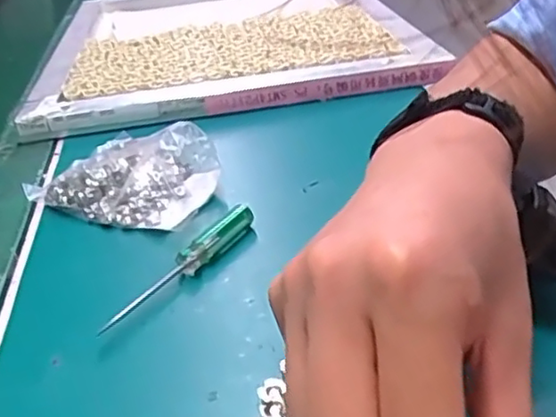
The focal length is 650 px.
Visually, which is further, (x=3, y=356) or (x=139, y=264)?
(x=139, y=264)

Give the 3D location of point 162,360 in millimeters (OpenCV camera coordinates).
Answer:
(-53, 69, 295)

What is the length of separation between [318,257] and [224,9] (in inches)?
30.24

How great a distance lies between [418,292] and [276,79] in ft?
1.29

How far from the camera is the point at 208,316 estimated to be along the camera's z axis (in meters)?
0.32

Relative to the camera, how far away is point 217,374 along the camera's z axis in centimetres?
28.4

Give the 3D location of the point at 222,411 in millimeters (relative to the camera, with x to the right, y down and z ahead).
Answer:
(-23, 82, 265)

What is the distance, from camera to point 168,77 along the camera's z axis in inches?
22.24

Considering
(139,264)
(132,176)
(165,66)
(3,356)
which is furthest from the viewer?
(165,66)

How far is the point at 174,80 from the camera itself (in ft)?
1.84

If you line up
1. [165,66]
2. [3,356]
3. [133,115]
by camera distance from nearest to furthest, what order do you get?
[3,356]
[133,115]
[165,66]

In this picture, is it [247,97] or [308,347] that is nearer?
[308,347]

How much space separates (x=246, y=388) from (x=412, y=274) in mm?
123

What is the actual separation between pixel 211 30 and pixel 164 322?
0.44m

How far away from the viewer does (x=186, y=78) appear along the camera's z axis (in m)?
0.56

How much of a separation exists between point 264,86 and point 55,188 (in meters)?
0.19

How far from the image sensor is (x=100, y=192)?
1.358 feet

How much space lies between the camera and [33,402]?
27.6cm

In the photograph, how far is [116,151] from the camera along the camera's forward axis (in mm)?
447

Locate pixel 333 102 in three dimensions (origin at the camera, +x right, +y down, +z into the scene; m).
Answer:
(0.046, -0.088, 0.538)

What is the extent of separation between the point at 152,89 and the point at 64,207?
0.17 meters

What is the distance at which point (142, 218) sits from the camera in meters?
0.39

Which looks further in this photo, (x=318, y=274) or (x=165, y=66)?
(x=165, y=66)
